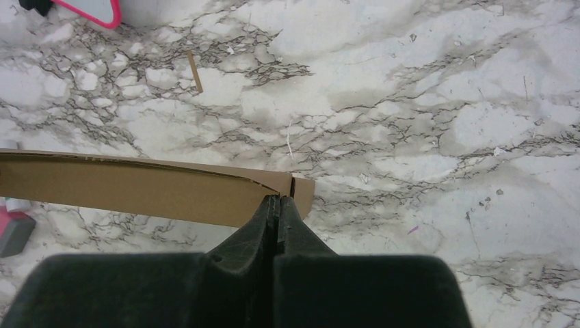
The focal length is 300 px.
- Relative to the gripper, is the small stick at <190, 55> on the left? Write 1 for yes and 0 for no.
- 1
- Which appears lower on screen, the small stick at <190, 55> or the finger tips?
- the finger tips
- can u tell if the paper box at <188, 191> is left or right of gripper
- left
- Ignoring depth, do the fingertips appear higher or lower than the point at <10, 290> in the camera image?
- higher
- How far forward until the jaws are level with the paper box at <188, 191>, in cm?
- 1.7 cm
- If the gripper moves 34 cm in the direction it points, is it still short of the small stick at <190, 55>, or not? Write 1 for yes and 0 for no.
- 0
